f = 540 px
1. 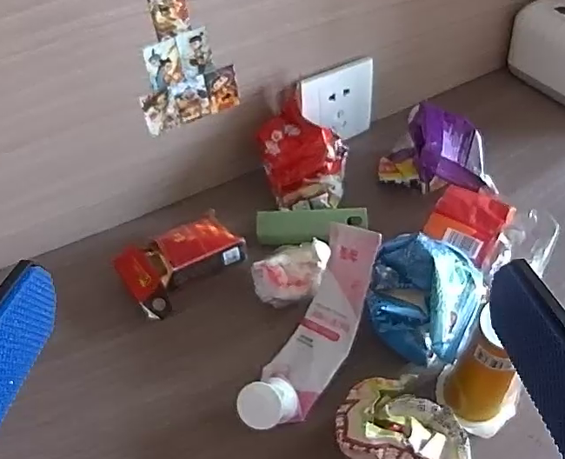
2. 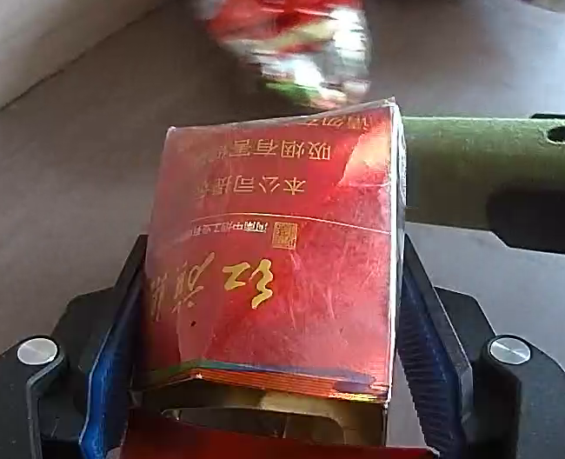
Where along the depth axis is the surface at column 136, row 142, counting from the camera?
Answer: Around 21.0 cm.
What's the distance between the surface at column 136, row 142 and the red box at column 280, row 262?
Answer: Around 14.2 cm.
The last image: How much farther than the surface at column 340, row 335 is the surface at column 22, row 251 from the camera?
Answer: Around 10.3 cm.
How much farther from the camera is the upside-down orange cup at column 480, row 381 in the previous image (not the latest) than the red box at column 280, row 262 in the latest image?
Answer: 21.0 cm.
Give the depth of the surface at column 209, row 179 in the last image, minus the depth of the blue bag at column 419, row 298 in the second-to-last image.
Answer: -24.0 cm.
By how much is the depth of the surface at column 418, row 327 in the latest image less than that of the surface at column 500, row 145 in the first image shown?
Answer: 42.9 cm.
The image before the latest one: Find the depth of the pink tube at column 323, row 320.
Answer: Around 37.4 cm.
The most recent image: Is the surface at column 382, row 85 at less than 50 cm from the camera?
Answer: Yes.
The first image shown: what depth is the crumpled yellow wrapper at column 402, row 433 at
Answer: Around 28.0 cm.
